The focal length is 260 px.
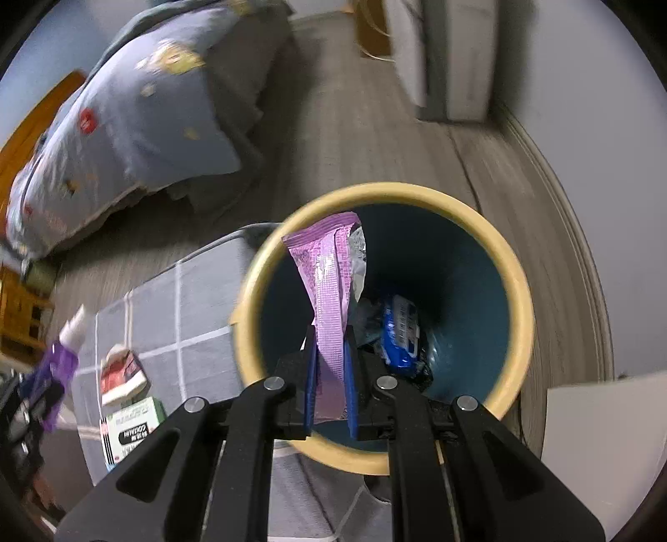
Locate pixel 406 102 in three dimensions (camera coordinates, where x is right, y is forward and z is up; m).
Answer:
(0.255, 0.693, 0.570)

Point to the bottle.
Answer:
[55, 367]

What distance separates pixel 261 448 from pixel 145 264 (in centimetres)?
84.0

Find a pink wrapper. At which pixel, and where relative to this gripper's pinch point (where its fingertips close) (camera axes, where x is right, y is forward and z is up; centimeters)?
[328,288], offset (-0.2, -2.0, 3.0)

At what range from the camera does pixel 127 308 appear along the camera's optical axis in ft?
1.014

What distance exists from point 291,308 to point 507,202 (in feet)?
1.778

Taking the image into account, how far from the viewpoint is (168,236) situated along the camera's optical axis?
2.230 feet

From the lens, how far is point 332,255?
11.4cm

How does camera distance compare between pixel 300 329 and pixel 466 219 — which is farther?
pixel 300 329

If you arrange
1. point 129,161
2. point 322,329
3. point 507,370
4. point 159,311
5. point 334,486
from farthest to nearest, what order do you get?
1. point 129,161
2. point 159,311
3. point 334,486
4. point 507,370
5. point 322,329

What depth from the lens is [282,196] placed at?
0.622 metres

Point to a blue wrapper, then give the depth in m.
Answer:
(401,332), 0.346 m

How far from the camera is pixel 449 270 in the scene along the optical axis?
0.288m

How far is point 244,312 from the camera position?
0.714 feet

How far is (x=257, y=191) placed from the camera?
65.2 cm

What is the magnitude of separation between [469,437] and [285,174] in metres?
0.699

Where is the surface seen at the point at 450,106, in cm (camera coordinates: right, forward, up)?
(35.1, 57.1, 48.6)

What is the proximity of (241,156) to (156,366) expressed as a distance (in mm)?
511

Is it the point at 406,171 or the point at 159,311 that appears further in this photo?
the point at 406,171

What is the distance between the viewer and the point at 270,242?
0.240 metres
